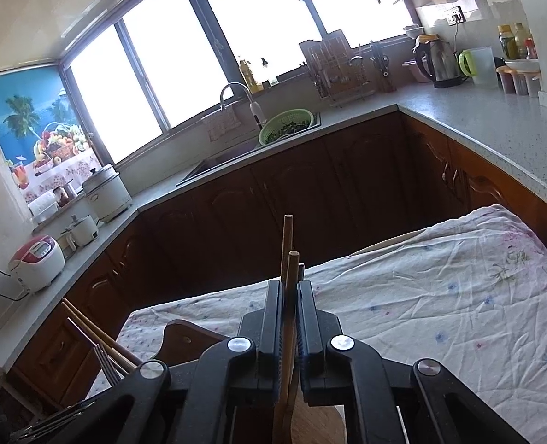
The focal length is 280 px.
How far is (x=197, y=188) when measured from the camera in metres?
1.357

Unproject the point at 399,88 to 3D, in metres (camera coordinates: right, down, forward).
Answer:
(0.670, -0.717, 1.294)

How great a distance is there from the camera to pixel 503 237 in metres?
0.304

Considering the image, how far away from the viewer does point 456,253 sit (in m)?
0.335

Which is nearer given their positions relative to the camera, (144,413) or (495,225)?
(144,413)

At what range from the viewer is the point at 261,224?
1414 mm

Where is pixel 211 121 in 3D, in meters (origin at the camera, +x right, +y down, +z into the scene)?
(-0.407, -0.648, 1.730)

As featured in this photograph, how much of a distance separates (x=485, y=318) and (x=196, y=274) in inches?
61.81

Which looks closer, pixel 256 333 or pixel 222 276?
pixel 256 333

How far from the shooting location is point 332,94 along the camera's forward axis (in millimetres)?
1401

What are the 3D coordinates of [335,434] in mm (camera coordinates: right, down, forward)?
(50, 181, 187)

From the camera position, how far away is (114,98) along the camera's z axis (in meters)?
1.902

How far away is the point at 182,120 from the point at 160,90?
0.315m

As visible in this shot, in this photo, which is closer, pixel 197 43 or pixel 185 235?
pixel 185 235

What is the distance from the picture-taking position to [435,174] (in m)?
0.884

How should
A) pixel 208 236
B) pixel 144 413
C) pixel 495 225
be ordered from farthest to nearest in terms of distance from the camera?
1. pixel 208 236
2. pixel 495 225
3. pixel 144 413

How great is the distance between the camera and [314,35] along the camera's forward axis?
1548mm

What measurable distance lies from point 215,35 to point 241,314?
1.876 meters

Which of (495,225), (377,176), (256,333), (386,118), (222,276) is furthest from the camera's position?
(222,276)

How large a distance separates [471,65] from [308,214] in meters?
0.996

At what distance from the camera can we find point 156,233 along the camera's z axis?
4.990 ft

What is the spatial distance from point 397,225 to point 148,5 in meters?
2.293

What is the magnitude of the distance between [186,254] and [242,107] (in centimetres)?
94.5
